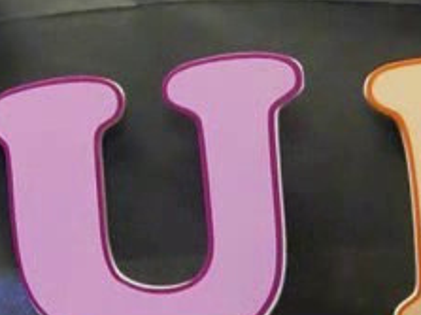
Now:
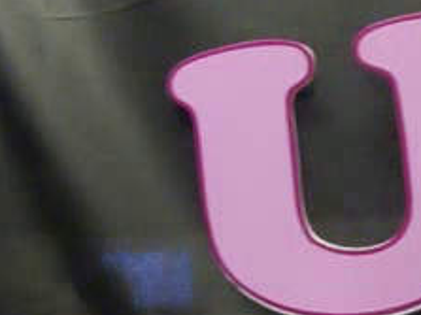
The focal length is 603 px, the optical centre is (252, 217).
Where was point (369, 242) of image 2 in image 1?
[172, 280]
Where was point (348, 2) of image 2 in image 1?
[165, 40]
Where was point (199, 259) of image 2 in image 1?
[10, 292]
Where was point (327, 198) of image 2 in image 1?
[133, 236]
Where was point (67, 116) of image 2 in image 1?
out of view
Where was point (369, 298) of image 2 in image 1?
out of view
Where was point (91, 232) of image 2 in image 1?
out of view
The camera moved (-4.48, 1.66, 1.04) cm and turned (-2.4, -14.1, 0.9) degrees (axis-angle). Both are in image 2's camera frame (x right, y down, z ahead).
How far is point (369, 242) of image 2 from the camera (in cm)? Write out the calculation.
In image 1: (172, 280)
Lens distortion: too large to triangulate
Depth ≈ 56.0 cm
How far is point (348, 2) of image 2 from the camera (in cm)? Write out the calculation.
In image 1: (165, 40)
Lens distortion: too large to triangulate
Depth ≈ 56.6 cm
